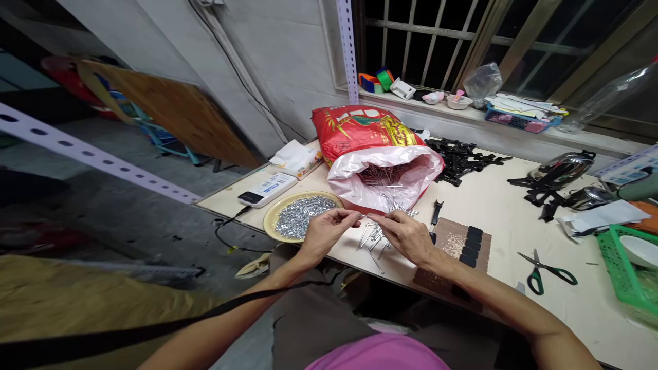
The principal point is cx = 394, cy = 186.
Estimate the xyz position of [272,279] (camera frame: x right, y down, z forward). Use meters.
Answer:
(-0.174, 0.176, 0.237)

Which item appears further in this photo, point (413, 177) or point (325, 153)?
point (413, 177)

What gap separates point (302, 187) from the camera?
0.525 m

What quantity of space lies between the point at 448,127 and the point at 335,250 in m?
0.802

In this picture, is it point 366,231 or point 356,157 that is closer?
point 356,157

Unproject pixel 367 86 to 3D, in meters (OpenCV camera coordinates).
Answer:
(-0.133, -0.647, 0.800)

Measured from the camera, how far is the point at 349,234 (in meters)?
0.426

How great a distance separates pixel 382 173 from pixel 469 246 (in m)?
0.378

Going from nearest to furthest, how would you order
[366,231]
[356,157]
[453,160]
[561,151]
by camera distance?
[356,157] → [366,231] → [453,160] → [561,151]

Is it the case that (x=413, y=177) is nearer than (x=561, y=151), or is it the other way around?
(x=413, y=177)

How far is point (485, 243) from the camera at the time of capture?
1.418 feet

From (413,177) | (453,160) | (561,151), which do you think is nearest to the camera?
(413,177)

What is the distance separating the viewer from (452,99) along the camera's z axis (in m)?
0.736

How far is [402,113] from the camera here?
0.831m

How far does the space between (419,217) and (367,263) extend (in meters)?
0.205

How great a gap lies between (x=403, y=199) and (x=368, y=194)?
10.7cm

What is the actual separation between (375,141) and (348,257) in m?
0.420

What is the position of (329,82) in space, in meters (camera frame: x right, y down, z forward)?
(-0.317, -0.678, 0.807)

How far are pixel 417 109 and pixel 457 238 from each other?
75.0 cm

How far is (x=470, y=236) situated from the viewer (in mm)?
443

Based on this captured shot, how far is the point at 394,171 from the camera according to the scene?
595 mm

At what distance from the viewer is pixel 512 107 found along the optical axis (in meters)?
0.630

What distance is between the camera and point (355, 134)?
1.606 ft
